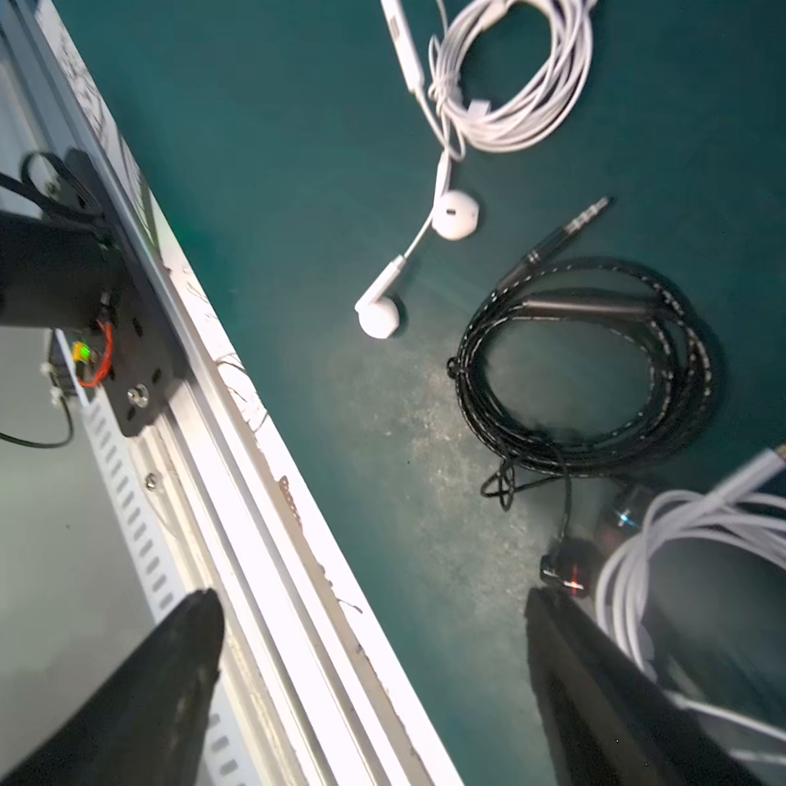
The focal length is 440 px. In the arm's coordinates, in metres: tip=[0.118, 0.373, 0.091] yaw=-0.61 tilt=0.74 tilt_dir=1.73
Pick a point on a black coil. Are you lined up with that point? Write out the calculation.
Black coil: pixel (592, 360)
Where the gripper would land, going straight down: (482, 527)
Gap right in the image ~ 0.038 m
Gap up in the image ~ 0.057 m
Image right, in the arm's axes = (cos(yaw), sin(yaw)) = (cos(-0.61), sin(-0.61)) = (0.820, -0.573)
Image up, in the arm's axes = (-sin(yaw), cos(yaw)) = (0.573, 0.820)
Move = gap right * image right + gap up * image up = 0.038 * (0.820, -0.573) + 0.057 * (0.573, 0.820) = (0.064, 0.025) m
Target = tip + move = (0.118, 0.373) + (0.064, 0.025) = (0.182, 0.398) m
Distance to move = sqrt(0.064**2 + 0.025**2) = 0.069 m
Lined up (within 0.02 m)? 0.069 >= 0.02, so no
